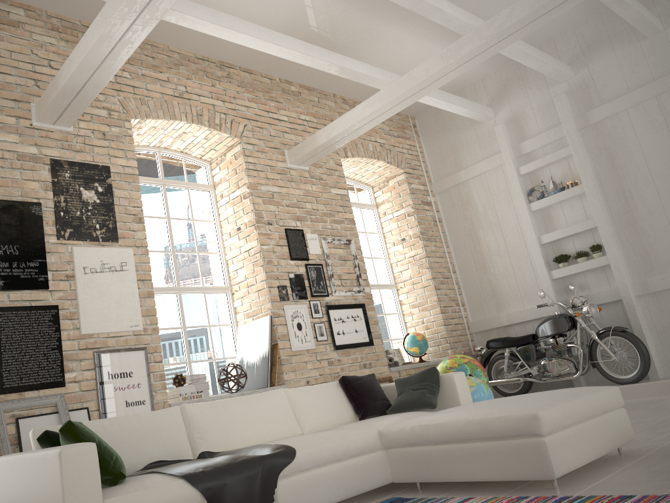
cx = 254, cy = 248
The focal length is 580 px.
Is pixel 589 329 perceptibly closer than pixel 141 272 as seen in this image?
No

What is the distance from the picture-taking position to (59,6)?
18.9ft

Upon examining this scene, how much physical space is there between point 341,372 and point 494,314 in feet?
10.1

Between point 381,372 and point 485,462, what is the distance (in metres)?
3.97

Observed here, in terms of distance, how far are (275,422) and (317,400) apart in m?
0.49

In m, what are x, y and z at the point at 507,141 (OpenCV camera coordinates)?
(3.59, -1.52, 8.29)

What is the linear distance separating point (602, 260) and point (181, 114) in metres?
5.48

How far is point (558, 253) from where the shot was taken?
7.84m

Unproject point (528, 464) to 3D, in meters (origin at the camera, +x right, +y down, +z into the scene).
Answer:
(1.44, 1.13, 3.06)

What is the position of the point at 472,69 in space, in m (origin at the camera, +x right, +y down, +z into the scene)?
(3.16, -2.59, 8.46)

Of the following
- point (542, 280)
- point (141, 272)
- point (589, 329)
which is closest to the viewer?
point (141, 272)

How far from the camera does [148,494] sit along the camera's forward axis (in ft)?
8.93

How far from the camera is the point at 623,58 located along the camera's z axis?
24.0ft

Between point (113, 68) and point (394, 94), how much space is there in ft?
9.65

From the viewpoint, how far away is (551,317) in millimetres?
7414

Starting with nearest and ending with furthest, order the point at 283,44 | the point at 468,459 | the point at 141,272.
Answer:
the point at 468,459 → the point at 141,272 → the point at 283,44

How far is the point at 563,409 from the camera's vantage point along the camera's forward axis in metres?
3.21

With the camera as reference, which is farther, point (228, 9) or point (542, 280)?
point (542, 280)

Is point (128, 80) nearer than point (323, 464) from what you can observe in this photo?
No

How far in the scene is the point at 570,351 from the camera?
24.3ft

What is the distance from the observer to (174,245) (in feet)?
22.0

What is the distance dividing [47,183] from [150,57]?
6.80 ft

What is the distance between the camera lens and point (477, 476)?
328 cm
